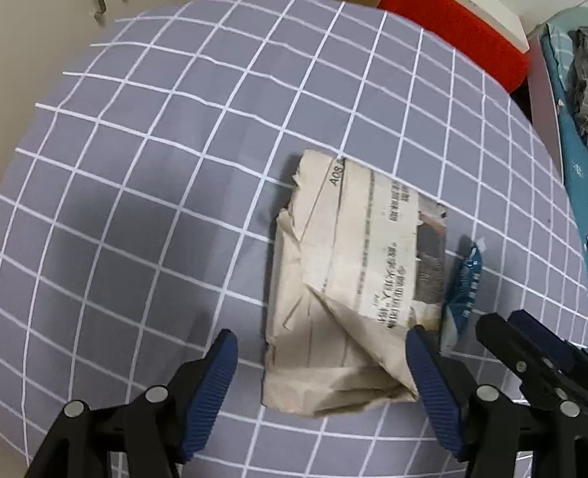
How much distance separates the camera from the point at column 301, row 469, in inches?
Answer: 5.8 in.
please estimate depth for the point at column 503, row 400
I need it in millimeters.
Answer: 59 mm.
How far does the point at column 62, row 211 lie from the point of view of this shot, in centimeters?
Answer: 14.2 cm.
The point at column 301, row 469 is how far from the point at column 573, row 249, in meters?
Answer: 0.344 m.
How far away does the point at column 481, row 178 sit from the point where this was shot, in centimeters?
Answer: 20.8 cm.
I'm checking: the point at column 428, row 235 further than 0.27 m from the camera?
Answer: No.
